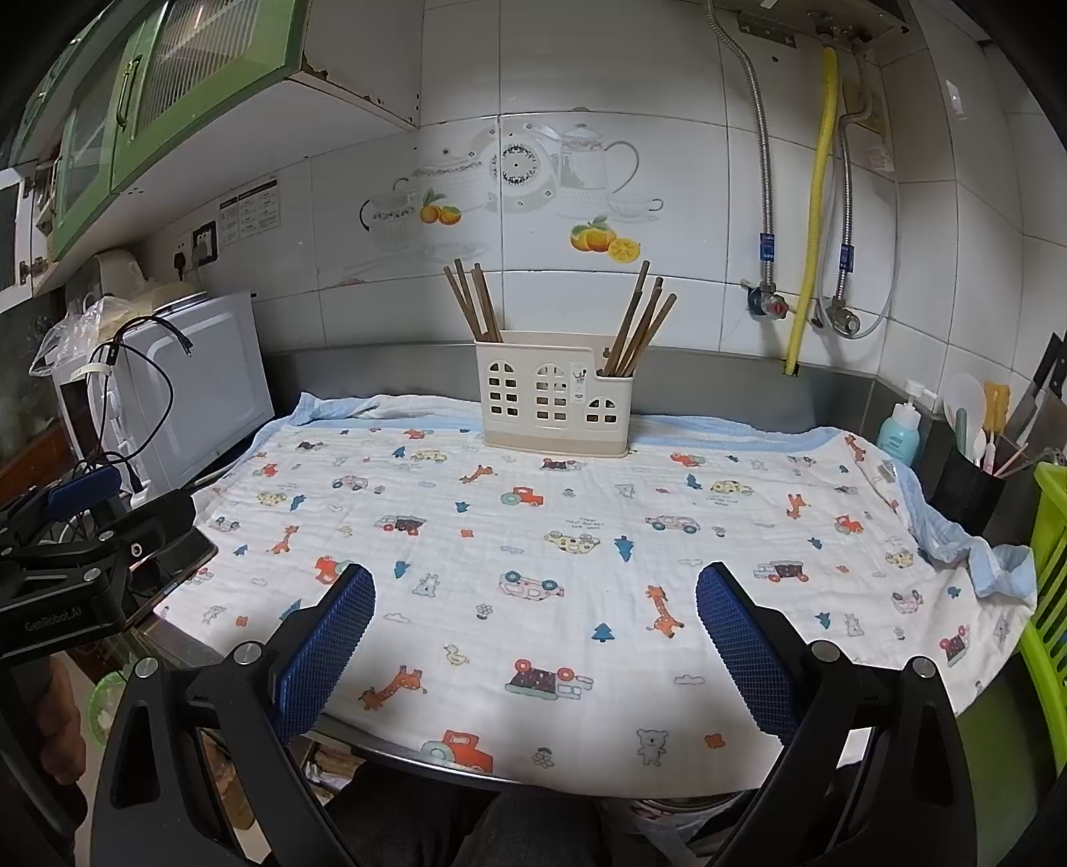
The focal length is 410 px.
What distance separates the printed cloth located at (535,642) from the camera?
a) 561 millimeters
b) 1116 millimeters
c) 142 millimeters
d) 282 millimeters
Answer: d
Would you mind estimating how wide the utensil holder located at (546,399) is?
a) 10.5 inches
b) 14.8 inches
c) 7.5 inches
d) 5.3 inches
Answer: c
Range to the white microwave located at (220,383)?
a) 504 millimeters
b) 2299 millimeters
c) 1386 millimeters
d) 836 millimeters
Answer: a
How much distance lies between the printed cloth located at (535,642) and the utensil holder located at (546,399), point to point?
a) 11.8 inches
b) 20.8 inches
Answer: a
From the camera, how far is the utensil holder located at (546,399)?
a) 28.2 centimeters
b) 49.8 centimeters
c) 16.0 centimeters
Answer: b
